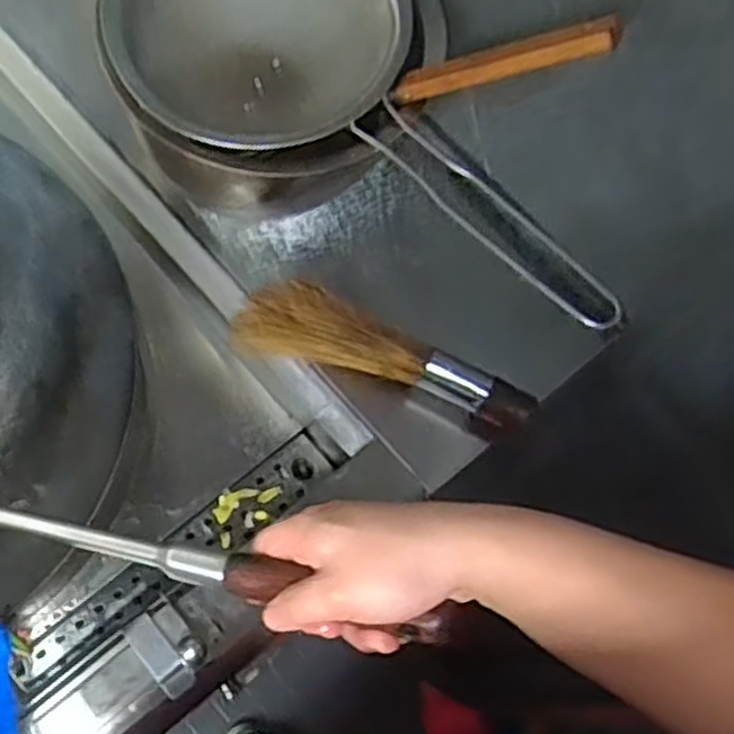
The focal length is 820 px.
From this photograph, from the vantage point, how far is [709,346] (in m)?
0.872

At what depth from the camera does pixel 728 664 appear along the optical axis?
0.384 metres

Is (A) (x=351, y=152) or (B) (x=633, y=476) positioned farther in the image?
(B) (x=633, y=476)

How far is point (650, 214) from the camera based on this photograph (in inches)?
32.43

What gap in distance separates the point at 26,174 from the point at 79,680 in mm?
432

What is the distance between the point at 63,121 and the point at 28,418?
1.157ft

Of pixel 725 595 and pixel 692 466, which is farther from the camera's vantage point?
pixel 692 466

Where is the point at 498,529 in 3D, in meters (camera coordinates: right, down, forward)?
(0.062, 0.082, 0.414)

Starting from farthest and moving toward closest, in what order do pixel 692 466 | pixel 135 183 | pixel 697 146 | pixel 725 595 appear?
pixel 692 466 > pixel 135 183 > pixel 697 146 > pixel 725 595

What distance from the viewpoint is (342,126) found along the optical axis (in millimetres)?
716

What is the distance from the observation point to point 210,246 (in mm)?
832

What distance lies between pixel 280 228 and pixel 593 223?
0.966 feet

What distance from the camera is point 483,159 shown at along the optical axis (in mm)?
916

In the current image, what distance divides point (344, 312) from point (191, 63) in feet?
0.960

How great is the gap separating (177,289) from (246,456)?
0.637 ft

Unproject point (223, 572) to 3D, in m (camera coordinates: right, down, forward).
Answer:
(-0.086, 0.123, 0.470)

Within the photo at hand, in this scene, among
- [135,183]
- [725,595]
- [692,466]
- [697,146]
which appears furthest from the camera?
[692,466]

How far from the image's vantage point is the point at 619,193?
82.8cm

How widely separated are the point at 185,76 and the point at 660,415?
0.593 metres

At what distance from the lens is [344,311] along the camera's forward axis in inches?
30.28

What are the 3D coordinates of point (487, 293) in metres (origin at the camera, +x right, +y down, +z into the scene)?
(0.118, -0.070, 0.937)

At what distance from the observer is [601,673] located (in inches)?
16.51
